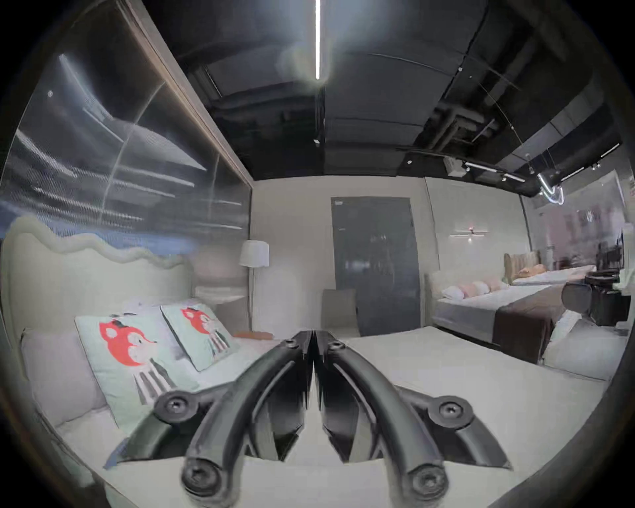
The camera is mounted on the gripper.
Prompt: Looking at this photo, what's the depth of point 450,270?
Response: 274 cm

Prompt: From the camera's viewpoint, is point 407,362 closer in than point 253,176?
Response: yes

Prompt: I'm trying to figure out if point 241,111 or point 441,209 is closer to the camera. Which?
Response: point 241,111

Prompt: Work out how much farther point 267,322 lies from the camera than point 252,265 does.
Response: 52 cm

